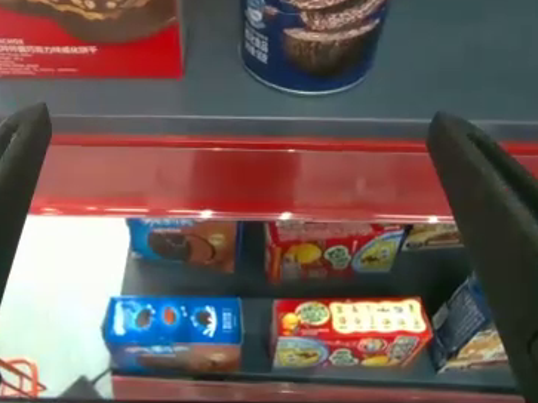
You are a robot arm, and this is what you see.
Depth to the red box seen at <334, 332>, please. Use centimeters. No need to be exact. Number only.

47

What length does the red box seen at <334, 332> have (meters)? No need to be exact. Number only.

0.15

